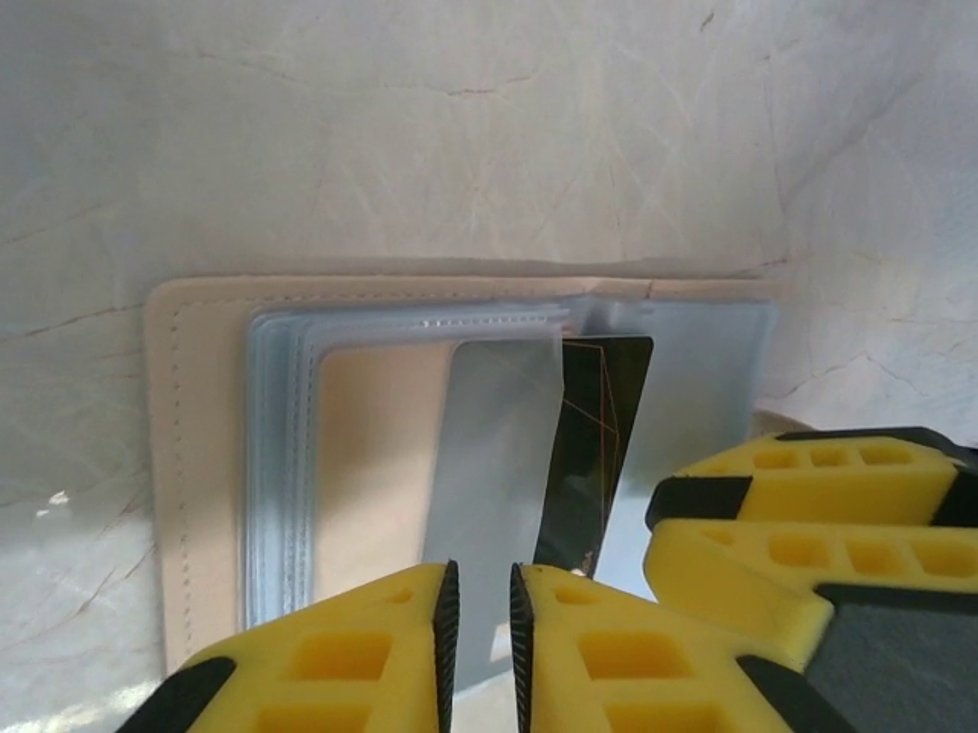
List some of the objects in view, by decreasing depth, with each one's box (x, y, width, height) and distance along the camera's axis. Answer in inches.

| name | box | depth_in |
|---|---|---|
| black card | [533, 337, 120, 240] | 5.4 |
| beige card holder | [145, 276, 630, 396] | 4.4 |

